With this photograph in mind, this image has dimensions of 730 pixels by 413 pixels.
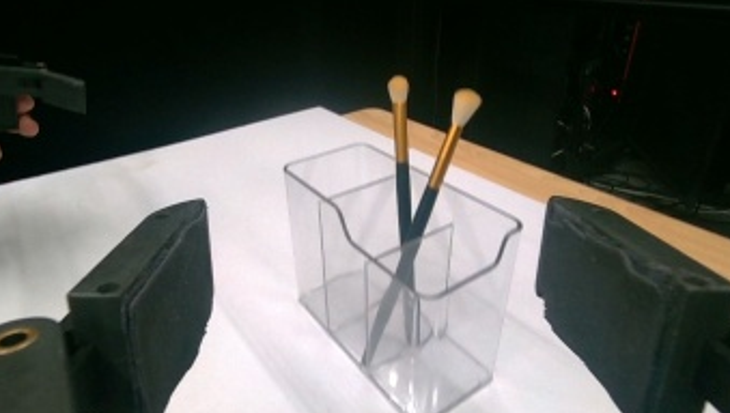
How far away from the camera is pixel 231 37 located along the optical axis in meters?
1.057

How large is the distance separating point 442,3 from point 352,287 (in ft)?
4.574

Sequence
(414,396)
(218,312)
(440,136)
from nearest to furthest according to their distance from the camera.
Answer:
(414,396) < (218,312) < (440,136)

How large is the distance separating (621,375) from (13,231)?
1.592 ft

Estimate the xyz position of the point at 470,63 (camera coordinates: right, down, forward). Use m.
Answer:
(0.362, -0.497, 1.635)

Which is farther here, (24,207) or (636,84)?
(636,84)

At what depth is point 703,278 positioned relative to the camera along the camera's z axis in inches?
2.64

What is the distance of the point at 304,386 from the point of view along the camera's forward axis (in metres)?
0.264

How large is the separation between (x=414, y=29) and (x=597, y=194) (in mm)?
1051

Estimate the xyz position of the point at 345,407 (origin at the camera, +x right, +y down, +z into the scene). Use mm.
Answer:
(-11, 108, 253)

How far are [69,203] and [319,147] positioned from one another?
0.277m

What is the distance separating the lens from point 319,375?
10.67 inches

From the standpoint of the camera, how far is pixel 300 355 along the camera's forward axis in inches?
11.16

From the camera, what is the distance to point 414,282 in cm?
24.8

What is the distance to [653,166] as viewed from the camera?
1805mm

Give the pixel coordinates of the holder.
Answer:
(408, 272)

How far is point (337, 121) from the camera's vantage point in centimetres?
64.8

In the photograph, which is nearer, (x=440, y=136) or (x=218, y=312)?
(x=218, y=312)
